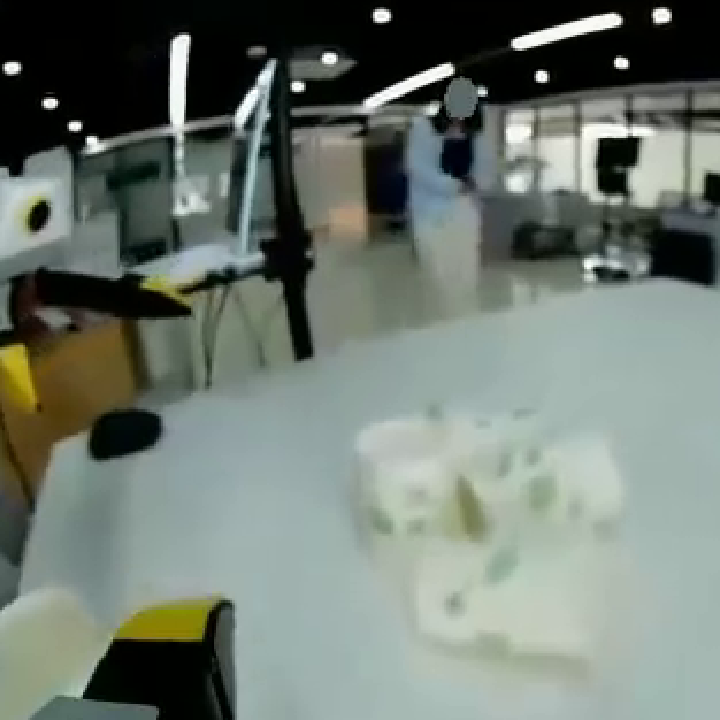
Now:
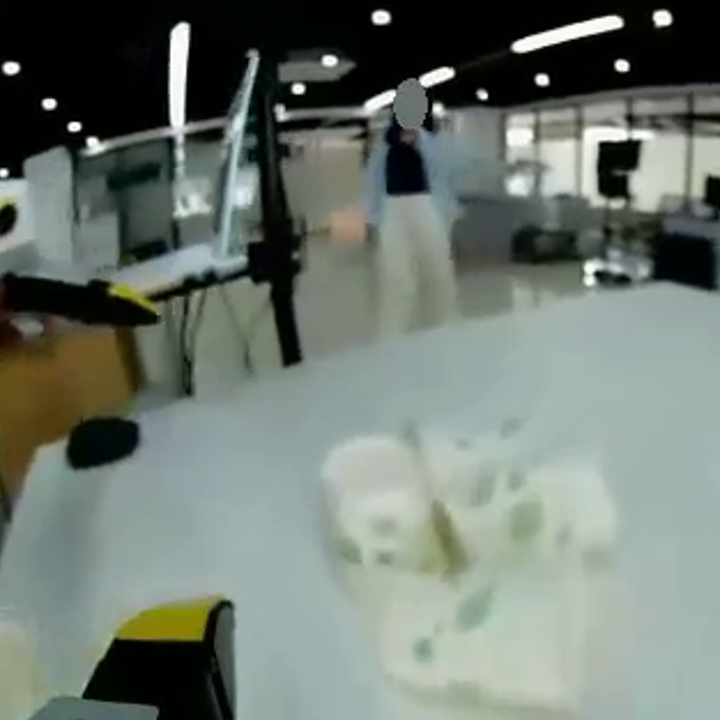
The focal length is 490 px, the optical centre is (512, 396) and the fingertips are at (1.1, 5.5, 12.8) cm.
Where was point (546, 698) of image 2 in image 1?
[565, 648]
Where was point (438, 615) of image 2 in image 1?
[469, 570]
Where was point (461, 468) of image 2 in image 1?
[482, 445]
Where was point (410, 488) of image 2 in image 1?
[440, 460]
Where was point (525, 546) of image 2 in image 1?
[542, 515]
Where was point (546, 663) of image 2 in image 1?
[563, 617]
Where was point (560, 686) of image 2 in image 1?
[577, 638]
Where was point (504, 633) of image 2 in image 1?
[526, 589]
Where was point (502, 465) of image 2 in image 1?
[519, 444]
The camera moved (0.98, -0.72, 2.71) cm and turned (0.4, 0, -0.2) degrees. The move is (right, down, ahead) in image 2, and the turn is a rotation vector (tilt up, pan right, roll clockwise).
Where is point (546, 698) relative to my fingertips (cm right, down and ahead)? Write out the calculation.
In image 1: (565, 648)
Lens distortion: too large to triangulate
Depth ≈ 17.5 cm
Right of the camera ≈ 1.4 cm
Down from the camera ≈ 12.5 cm
From the fingertips = (right, down, depth) - fingertips = (1.4, 12.5, 17.5) - (1.1, 5.5, 12.8) = (0.3, 7.0, 4.7) cm
Between the fingers? no
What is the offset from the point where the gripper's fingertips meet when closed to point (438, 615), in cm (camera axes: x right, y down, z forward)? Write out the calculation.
In image 1: (469, 570)
Lens distortion: too large to triangulate
Depth ≈ 18.0 cm
Right of the camera ≈ -3.0 cm
Down from the camera ≈ 8.7 cm
From the fingertips = (right, down, depth) - fingertips = (-3.0, 8.7, 18.0) - (1.1, 5.5, 12.8) = (-4.1, 3.2, 5.2) cm
Between the fingers? no
